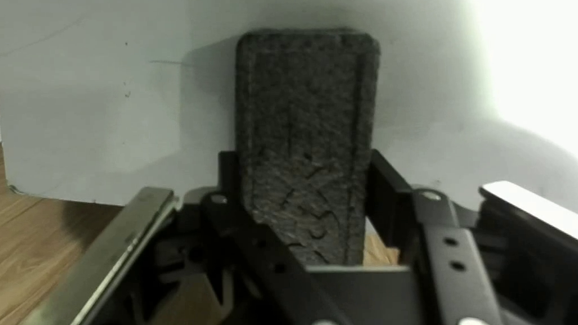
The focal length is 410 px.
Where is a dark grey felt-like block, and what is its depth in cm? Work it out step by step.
Pixel: (306, 81)
Endpoints: (236, 145), (370, 147)
Span in pixels = sqrt((370 - 236)^2 + (147 - 145)^2) = 134 px
Real span ≈ 4.7 cm
Depth = focal length * real span / span in pixels = 410 * 4.7 / 134 = 14.4 cm
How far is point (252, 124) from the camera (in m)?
0.147
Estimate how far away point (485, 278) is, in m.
0.085
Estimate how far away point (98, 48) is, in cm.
18.6
